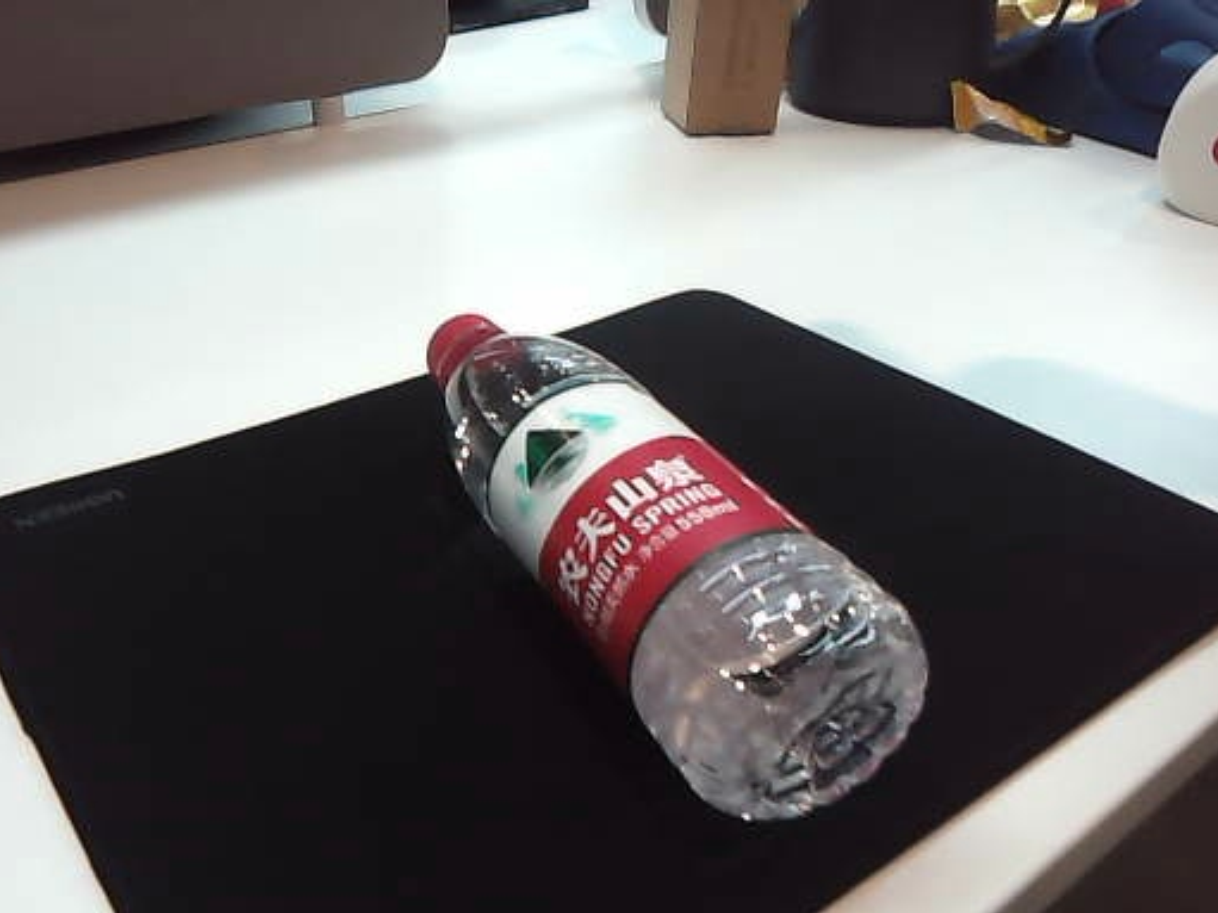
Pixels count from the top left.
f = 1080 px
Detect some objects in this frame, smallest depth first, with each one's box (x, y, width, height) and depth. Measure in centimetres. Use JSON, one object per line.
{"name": "plastic water bottle", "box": [429, 315, 498, 505], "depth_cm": 23.2}
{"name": "brown cardboard box", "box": [663, 0, 133, 133], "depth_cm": 73.5}
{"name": "yellow snack wrapper", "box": [951, 81, 122, 64], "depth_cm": 75.4}

